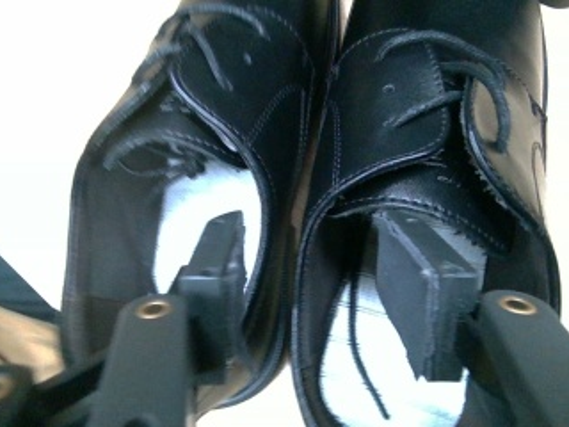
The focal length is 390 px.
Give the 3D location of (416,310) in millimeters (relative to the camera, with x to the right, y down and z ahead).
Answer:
(26, 19, 78)

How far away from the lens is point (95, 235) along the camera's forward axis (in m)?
0.145

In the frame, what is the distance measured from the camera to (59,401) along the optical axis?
6.0 centimetres

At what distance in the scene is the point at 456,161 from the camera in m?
0.100

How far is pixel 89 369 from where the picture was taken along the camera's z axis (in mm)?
63

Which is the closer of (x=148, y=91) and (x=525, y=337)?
(x=525, y=337)

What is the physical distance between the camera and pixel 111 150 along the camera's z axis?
0.128 meters

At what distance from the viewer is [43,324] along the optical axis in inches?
10.95

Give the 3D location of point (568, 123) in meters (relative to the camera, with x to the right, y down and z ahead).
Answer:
(0.145, -0.046, 0.198)

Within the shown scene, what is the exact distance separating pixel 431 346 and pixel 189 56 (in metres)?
0.108

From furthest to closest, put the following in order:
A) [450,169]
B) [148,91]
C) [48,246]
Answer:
[48,246] → [148,91] → [450,169]

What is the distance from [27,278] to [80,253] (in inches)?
5.53

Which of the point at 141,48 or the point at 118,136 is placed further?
the point at 141,48

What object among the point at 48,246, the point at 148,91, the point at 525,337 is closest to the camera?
the point at 525,337

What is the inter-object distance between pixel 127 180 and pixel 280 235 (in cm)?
6.9

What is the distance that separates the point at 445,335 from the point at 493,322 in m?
0.011

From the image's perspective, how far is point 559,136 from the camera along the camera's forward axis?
198 millimetres

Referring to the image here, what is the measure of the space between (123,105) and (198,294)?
78 mm

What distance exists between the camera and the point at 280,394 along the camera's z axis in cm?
20.3

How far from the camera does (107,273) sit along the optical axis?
0.501 feet

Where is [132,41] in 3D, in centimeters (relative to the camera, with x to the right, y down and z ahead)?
(-10.2, -11.5, 25.6)

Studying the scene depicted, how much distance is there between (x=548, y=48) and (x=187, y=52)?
0.194 meters

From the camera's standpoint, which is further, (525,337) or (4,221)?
(4,221)
